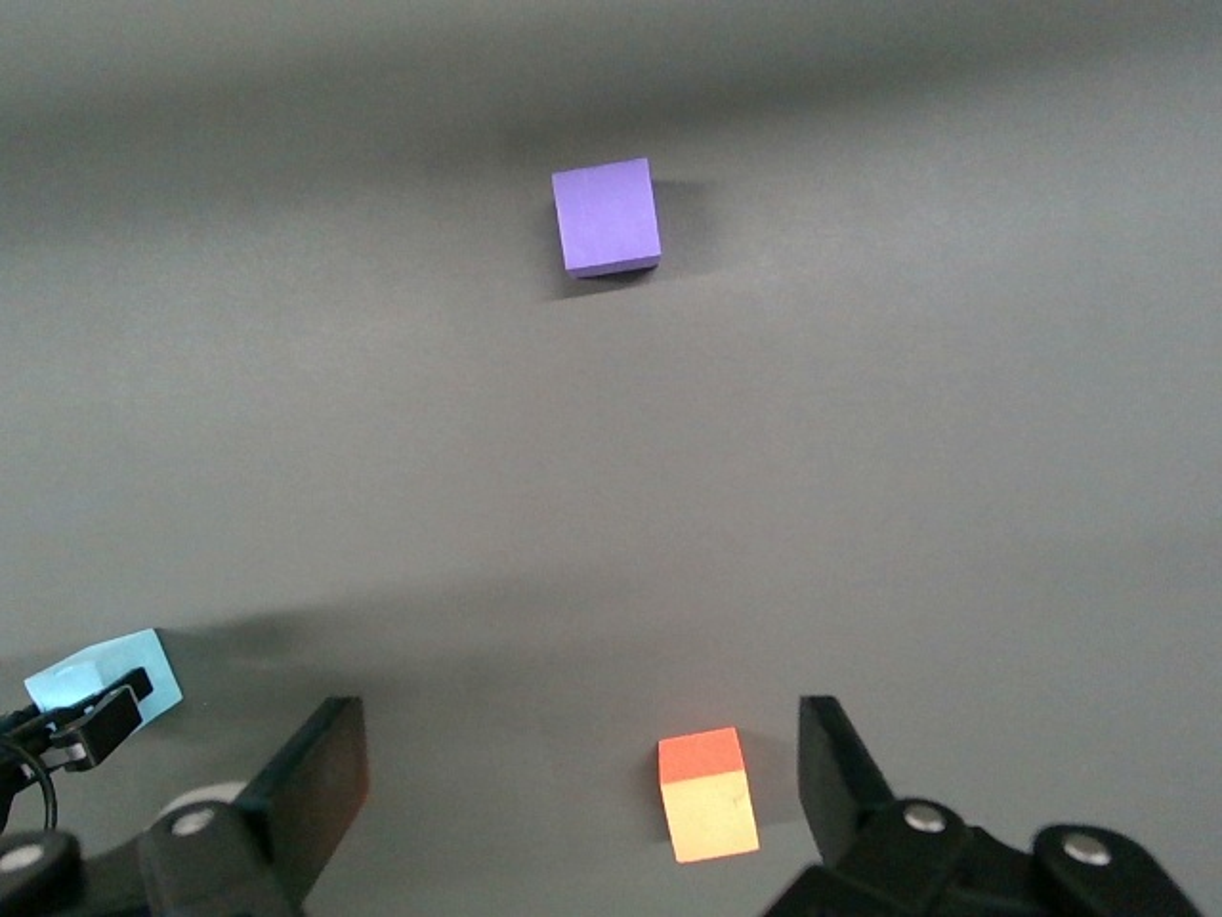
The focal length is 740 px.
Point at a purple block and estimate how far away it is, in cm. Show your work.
Position in the image: (604, 201)
Opposite edges: (599, 167), (615, 272)
Apparent size = √((615 − 599)² + (272 − 167)²) = 106 px
Actual size ≈ 6.5 cm
Distance = focal length × actual size ÷ apparent size = 740 × 6.5 ÷ 106 = 45.4 cm
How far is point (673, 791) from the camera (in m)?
0.513
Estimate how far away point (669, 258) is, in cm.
52.1
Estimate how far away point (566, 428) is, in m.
0.541
